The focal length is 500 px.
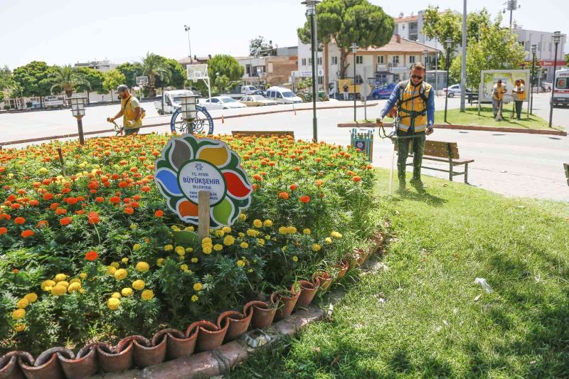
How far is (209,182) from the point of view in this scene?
3820 mm

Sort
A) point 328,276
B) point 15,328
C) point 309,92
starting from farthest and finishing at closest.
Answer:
point 309,92 → point 328,276 → point 15,328

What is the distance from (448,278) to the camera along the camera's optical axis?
4473 millimetres

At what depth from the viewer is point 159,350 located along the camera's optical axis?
9.78 feet

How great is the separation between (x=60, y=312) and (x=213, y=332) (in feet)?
3.16

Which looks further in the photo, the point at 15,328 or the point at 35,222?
the point at 35,222

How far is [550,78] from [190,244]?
8919cm

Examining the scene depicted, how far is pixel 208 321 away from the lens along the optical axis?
3234mm

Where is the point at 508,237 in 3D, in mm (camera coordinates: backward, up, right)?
(-5391, -519, 2398)

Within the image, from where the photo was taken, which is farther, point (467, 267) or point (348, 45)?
point (348, 45)

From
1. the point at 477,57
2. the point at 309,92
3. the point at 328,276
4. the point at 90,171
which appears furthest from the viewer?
the point at 309,92

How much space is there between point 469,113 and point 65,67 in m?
56.5

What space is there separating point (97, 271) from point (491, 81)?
25297 millimetres

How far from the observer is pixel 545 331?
11.8ft

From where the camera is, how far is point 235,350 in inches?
127

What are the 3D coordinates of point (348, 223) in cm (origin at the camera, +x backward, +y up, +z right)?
(-495, -34, 63)

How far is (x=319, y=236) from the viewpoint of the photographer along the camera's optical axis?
4.47 m

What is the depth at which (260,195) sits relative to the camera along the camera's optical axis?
15.3 feet

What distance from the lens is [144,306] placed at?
9.91 ft

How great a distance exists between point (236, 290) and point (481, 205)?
463 cm

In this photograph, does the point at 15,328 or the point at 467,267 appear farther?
the point at 467,267

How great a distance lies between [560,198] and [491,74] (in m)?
18.7

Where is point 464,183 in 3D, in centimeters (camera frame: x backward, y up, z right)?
(-904, 10, 323)
